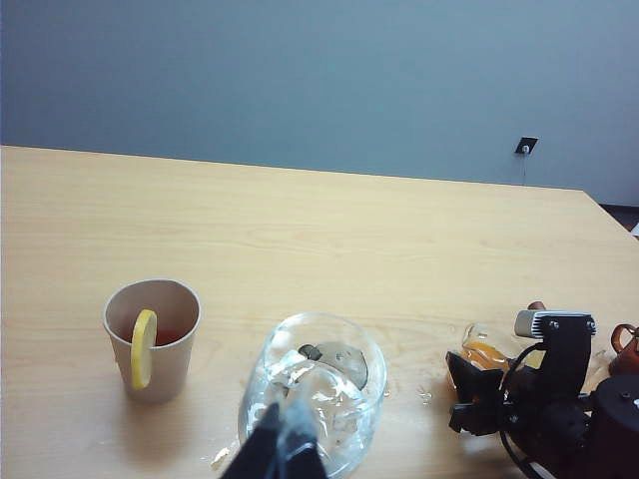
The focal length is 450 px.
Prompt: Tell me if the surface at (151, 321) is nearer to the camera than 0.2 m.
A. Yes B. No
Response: B. No

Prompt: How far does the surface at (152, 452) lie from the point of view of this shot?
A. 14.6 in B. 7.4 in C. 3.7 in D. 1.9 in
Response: A. 14.6 in

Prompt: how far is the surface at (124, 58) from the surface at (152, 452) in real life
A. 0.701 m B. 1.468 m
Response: B. 1.468 m

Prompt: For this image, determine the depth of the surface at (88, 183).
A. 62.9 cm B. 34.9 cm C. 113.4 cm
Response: A. 62.9 cm

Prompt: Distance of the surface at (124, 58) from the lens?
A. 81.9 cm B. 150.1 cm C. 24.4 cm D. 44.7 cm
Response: B. 150.1 cm

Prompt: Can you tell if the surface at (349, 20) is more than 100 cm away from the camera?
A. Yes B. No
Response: A. Yes

